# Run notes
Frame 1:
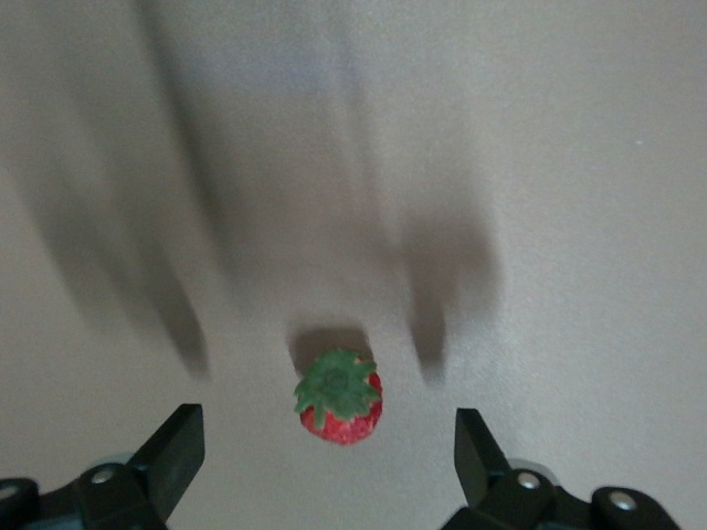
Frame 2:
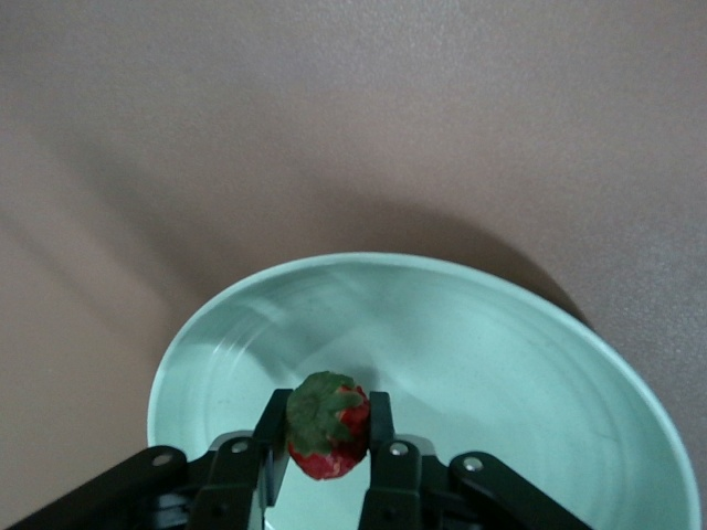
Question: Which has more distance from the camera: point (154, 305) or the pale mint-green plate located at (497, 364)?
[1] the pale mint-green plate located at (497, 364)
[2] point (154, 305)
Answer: [2]

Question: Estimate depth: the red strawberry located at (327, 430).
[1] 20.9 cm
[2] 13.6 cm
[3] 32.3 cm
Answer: [2]

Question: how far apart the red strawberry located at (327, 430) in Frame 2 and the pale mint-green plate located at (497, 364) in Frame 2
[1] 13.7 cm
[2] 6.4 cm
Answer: [2]

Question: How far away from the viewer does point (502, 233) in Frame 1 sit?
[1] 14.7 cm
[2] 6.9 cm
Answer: [1]

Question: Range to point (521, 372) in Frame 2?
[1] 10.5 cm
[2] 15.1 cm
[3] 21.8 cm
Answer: [2]

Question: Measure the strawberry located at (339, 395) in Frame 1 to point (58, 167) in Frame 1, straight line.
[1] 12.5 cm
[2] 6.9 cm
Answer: [1]

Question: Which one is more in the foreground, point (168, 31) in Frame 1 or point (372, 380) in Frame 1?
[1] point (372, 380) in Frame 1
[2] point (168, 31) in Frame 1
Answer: [2]

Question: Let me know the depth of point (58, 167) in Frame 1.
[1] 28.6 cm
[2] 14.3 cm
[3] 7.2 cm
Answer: [2]

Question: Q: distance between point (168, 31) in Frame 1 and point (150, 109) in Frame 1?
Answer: 2.4 cm.

